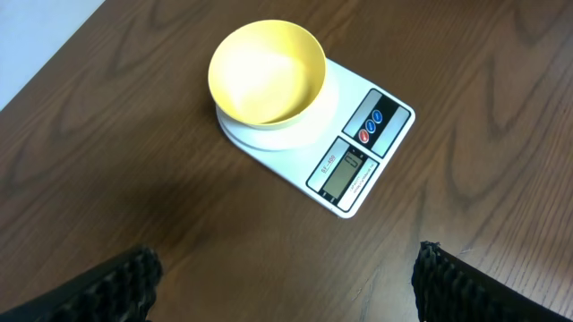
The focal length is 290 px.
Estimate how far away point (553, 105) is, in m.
0.340
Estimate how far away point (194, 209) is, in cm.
33.7
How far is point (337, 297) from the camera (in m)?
0.297
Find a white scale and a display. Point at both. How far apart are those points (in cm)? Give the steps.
White scale: pixel (329, 155), depth ≈ 32.1 cm
Display: pixel (351, 162), depth ≈ 32.0 cm
Gap across the image ≈ 2.6 cm
Depth gap = 32.1 − 32.0 = 0.1 cm
Total distance = √(gap across the image² + depth gap²) = √(2.6² + 0.1²) = 2.6 cm
